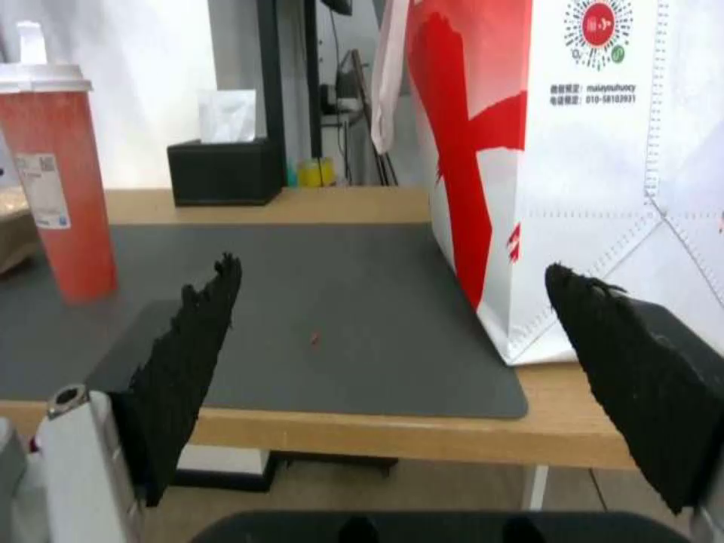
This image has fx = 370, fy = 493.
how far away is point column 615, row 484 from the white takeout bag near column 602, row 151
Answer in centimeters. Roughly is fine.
approx. 130 centimeters
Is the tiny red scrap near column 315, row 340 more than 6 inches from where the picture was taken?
yes
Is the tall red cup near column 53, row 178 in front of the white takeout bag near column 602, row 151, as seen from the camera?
no
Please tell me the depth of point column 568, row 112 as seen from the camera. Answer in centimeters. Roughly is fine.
approx. 24 centimeters
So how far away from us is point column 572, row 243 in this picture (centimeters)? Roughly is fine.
approx. 26 centimeters
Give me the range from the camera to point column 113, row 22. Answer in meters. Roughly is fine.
approx. 0.85 meters
